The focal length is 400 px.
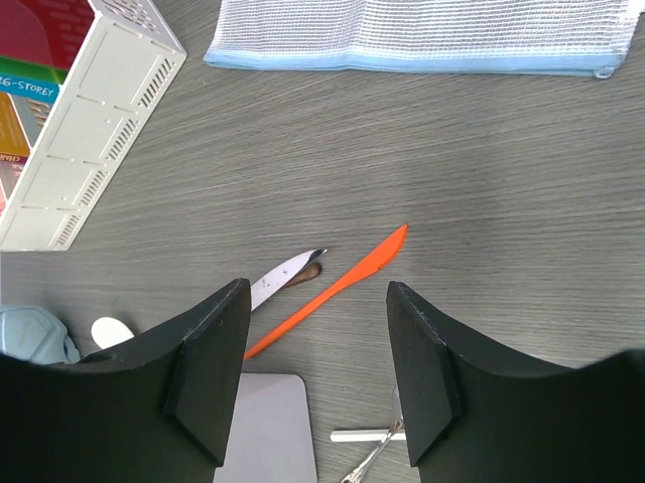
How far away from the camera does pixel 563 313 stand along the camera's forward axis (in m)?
0.223

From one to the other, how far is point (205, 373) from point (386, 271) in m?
0.202

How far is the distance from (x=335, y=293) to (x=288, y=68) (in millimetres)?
188

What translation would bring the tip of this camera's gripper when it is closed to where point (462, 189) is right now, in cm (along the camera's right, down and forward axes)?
(9.2, -5.1, 10.4)

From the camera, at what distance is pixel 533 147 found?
0.231m

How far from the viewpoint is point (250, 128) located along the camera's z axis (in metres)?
0.353

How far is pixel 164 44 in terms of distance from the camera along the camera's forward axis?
1.235 feet

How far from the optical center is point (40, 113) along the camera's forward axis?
0.428m

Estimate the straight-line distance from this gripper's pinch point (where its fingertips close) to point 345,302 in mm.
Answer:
155

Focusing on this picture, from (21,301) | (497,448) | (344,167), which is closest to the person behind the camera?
(497,448)

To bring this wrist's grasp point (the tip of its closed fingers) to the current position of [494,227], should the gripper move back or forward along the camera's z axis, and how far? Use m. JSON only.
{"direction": "forward", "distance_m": 0.094}

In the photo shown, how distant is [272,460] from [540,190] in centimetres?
29.9

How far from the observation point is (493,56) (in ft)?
0.780

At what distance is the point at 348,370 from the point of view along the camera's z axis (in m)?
0.299

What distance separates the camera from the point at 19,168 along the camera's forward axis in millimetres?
451

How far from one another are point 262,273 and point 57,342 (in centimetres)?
34.1

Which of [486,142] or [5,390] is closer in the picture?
[5,390]

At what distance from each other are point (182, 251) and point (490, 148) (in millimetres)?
302

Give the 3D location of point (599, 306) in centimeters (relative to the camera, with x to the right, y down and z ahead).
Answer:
(15.1, 3.6, 21.4)

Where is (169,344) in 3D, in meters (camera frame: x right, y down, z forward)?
(-0.033, 0.022, 0.084)

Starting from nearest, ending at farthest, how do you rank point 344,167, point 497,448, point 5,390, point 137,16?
point 5,390
point 497,448
point 344,167
point 137,16

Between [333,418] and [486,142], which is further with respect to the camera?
[333,418]

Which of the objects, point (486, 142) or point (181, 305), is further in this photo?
point (181, 305)

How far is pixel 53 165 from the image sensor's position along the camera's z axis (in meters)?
0.416

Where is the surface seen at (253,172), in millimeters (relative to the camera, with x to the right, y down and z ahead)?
(-63, -61, 351)

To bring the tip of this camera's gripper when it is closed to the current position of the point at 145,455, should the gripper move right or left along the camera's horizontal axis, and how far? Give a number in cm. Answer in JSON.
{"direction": "left", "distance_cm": 2.9}

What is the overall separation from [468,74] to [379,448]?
0.859 ft
